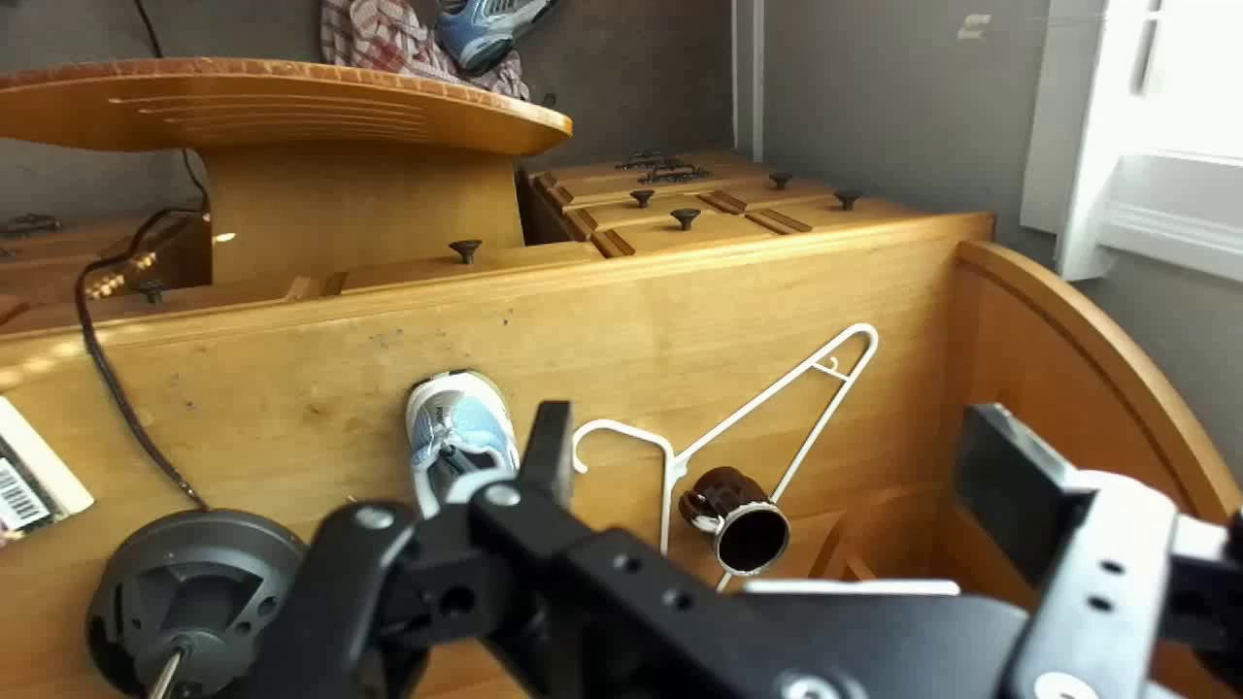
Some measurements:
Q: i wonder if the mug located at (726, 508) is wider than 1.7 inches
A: Yes.
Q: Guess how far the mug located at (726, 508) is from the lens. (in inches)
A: The depth is 25.4 inches.
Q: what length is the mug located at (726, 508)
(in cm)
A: Estimated 10.1 centimeters.
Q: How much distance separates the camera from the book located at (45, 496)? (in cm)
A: The camera is 53.2 centimeters from the book located at (45, 496).
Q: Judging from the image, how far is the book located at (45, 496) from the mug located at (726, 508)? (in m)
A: ~0.537 meters
